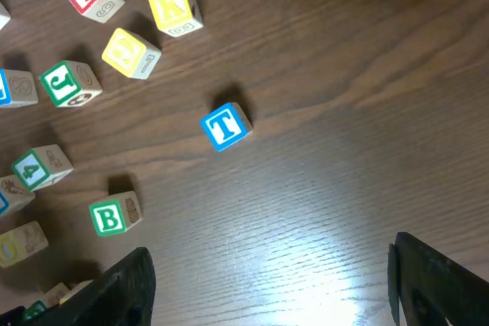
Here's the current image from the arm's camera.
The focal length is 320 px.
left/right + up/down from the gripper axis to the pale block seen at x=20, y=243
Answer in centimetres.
Left by 23.4 centimetres / down by 13.6 centimetres
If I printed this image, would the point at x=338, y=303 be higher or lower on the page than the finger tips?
Lower
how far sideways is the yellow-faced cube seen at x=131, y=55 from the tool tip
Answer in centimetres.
Left by 10.9 centimetres
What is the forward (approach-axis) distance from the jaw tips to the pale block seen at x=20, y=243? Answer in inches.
Roughly 6.5 inches
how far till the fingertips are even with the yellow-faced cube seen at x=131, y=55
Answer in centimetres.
Roughly 19.5 centimetres
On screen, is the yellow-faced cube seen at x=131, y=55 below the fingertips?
No
